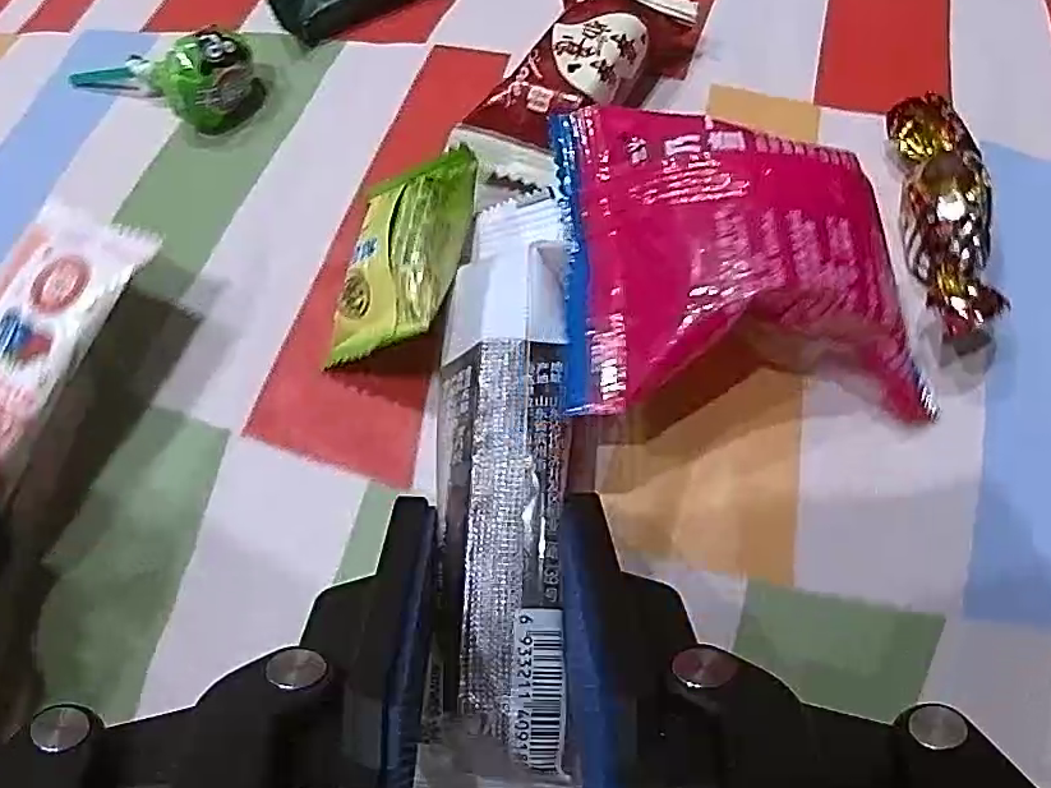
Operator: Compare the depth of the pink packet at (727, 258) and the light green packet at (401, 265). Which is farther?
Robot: light green packet
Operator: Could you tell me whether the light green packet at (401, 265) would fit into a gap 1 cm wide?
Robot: no
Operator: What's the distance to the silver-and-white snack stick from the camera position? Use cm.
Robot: 11.9
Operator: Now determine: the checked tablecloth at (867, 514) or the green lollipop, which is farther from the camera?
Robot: green lollipop
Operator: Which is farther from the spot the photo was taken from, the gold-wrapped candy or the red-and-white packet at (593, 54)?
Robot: red-and-white packet
